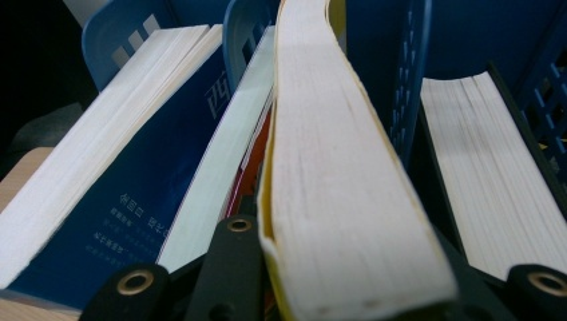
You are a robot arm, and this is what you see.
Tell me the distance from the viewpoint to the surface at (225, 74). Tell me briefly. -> The distance from the camera to the surface at (225, 74) is 0.187 m.
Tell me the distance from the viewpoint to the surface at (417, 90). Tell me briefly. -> The distance from the camera to the surface at (417, 90) is 0.119 m.
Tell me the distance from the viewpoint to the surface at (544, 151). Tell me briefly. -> The distance from the camera to the surface at (544, 151) is 0.167 m.
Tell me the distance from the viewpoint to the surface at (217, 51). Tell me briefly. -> The distance from the camera to the surface at (217, 51) is 0.171 m.
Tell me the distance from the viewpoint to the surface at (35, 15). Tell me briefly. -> The distance from the camera to the surface at (35, 15) is 1.143 m.
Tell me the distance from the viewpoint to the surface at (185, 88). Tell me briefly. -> The distance from the camera to the surface at (185, 88) is 0.156 m.
